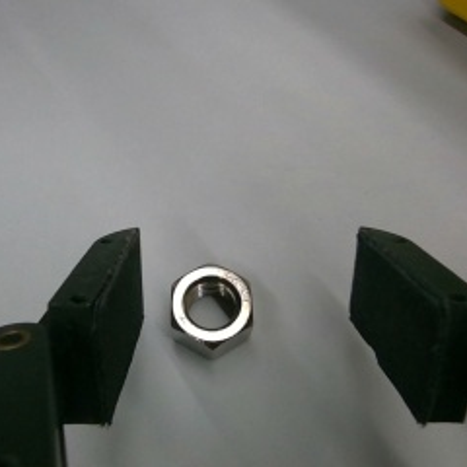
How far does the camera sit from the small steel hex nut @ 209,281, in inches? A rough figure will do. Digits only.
5
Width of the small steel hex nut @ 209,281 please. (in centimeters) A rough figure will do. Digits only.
2
